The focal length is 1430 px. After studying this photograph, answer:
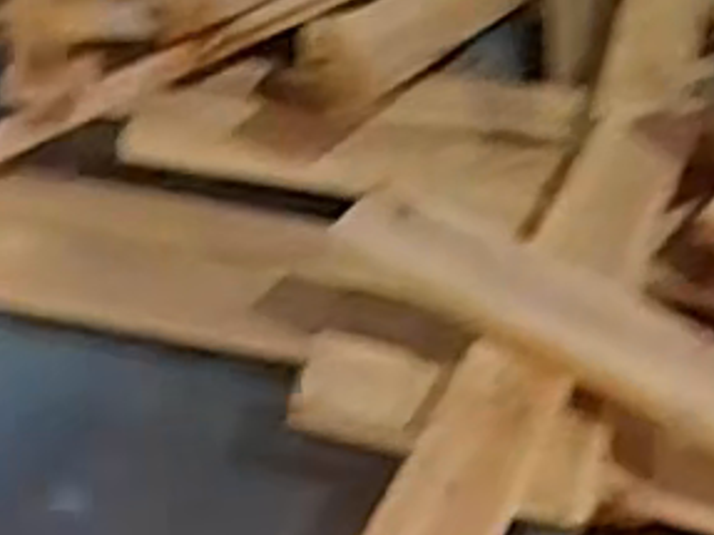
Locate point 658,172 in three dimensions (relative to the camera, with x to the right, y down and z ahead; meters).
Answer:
(0.176, -0.056, 0.848)

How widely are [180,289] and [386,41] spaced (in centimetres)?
19.5

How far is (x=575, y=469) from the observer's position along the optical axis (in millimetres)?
705

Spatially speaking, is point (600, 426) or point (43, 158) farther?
point (43, 158)

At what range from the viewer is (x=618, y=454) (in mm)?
714

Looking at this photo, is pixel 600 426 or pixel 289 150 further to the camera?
pixel 289 150

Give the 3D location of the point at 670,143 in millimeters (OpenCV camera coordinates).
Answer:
(188, -75, 868)

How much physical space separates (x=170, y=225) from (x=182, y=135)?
5.9 cm

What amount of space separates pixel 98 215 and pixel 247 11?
17.7 cm

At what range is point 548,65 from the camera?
1.04 m

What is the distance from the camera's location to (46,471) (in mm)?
787

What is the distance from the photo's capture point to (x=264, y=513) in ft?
2.49

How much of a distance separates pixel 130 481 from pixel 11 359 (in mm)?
118

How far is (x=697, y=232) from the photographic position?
824 millimetres

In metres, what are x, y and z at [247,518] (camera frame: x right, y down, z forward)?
(-0.058, 0.133, 0.758)

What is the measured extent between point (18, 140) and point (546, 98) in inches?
13.79

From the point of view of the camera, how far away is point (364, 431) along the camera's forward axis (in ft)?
2.40

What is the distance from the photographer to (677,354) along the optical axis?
2.387ft

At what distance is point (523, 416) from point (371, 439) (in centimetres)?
8.7

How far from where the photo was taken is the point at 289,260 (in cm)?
84.7
